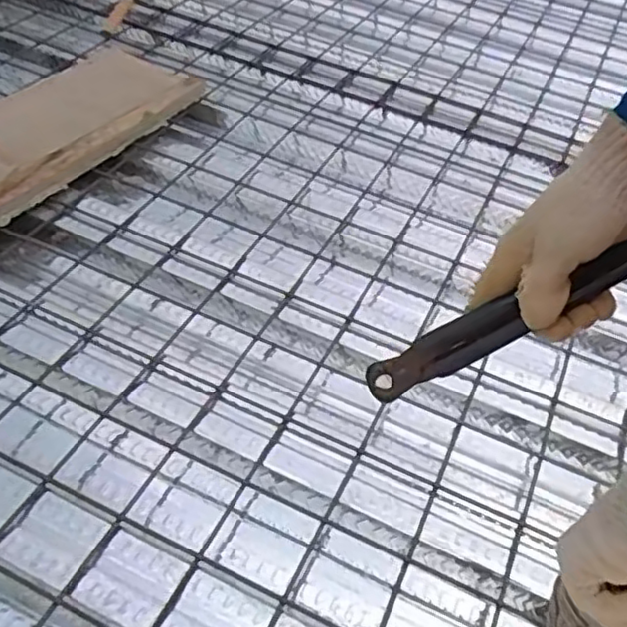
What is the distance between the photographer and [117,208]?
1.678 metres

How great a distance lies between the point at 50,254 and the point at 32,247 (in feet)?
0.139

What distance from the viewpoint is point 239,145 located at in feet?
6.139

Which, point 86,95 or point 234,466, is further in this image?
point 86,95

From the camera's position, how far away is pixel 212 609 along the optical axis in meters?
0.992

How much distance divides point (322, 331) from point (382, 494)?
39.1 cm

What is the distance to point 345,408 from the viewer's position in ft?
4.370

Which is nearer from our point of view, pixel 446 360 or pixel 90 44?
pixel 446 360

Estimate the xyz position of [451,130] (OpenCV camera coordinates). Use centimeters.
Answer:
(41.8, -55.2, 196.6)

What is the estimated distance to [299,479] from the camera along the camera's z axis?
3.818 ft

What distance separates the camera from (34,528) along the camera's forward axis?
1070mm

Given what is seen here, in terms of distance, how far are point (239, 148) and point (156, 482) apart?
3.323 feet

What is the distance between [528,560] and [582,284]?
72.6 centimetres

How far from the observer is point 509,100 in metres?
2.149

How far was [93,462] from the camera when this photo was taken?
1.218 m

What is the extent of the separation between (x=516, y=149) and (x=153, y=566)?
150.0cm

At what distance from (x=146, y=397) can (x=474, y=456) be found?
63.8 cm

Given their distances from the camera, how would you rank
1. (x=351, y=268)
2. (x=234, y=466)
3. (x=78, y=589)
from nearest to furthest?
(x=78, y=589)
(x=234, y=466)
(x=351, y=268)

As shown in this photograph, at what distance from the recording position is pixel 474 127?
1.965m

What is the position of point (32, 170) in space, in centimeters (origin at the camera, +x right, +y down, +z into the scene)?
(-68.2, -34.8, 162.4)

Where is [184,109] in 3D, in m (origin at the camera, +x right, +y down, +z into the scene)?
(-0.373, -0.591, 1.922)

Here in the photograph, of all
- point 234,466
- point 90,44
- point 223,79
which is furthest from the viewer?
point 90,44

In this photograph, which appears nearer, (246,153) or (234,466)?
(234,466)
